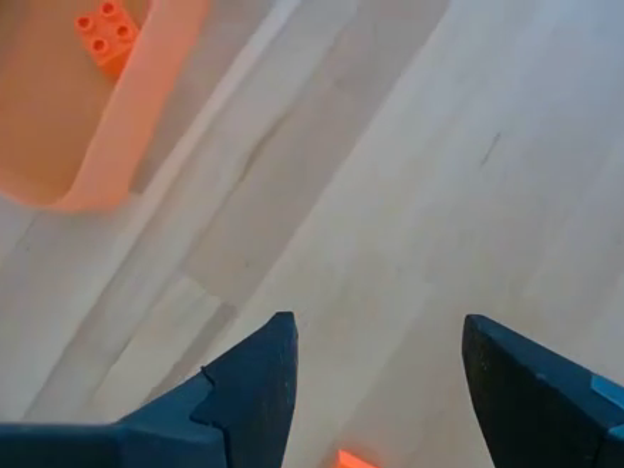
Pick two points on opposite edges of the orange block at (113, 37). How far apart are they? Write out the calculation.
Real span ~ 3.2 cm
Edges: (90, 52), (134, 24)
Span in the image = sqrt((134 - 90)**2 + (52 - 24)**2) = 52 px
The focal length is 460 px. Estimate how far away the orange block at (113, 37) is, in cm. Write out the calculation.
Distance from the camera = focal length * real span / span in the image = 460 * 3.2 / 52 = 28.3 cm
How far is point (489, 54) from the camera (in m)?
0.301
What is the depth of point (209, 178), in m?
0.295
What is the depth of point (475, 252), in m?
0.296
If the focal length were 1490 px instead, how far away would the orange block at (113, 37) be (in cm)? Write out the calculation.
Distance from the camera = focal length * real span / span in the image = 1490 * 3.2 / 52 = 91.7 cm
